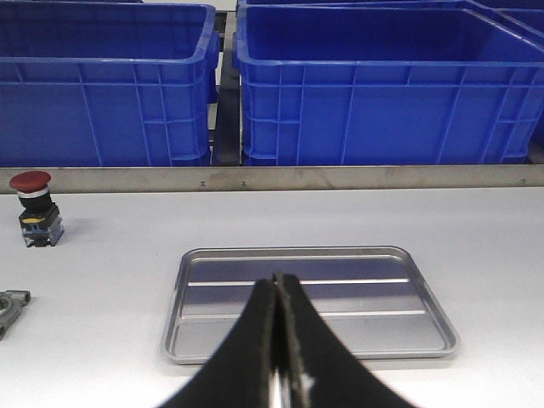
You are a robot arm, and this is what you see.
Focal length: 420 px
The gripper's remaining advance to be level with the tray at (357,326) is 19.9 cm.
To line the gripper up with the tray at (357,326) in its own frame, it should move 7.1 cm right and 16.1 cm down.
